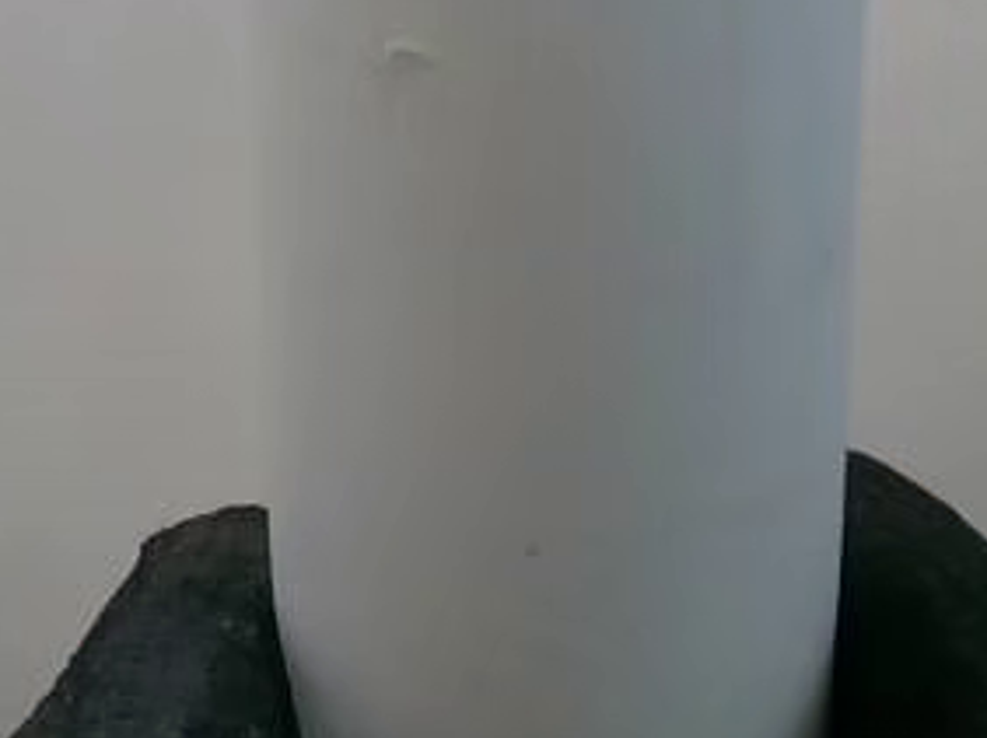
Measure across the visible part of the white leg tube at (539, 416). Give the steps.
True span ≈ 2.8 cm
Opposite edges: (278, 416), (841, 416)
Apparent span = 841 − 278 = 563 px
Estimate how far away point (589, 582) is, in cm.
6.6
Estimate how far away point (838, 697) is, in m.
0.078
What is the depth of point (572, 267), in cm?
6.2
